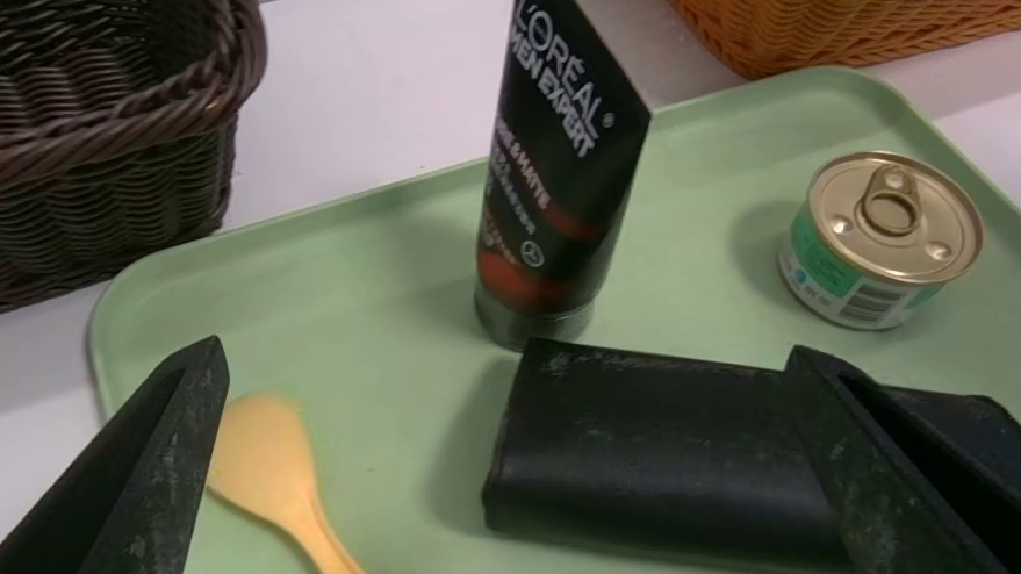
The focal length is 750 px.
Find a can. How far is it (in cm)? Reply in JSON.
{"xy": [888, 224], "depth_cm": 28.6}
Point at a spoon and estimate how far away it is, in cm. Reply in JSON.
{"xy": [263, 474], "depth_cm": 25.7}
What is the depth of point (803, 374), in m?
0.116
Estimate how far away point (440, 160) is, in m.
0.350
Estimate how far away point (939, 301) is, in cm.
31.1
